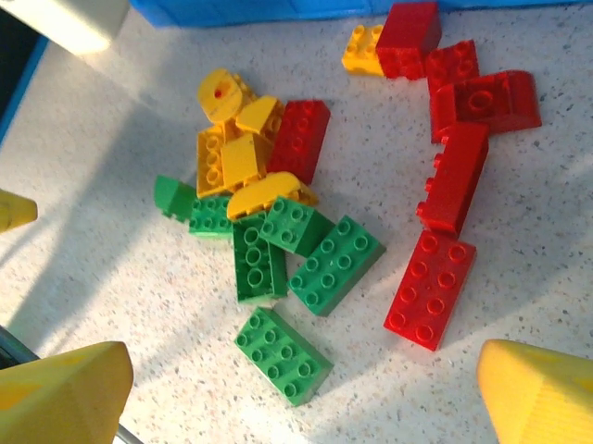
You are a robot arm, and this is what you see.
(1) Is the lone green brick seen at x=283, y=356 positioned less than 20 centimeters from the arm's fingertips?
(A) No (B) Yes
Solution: (B)
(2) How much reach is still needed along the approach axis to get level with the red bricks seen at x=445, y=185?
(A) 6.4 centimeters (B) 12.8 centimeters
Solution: (B)
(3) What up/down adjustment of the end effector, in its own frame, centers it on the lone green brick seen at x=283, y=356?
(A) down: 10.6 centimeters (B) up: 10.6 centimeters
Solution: (A)
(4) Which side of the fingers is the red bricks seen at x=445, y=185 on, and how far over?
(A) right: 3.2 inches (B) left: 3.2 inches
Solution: (A)
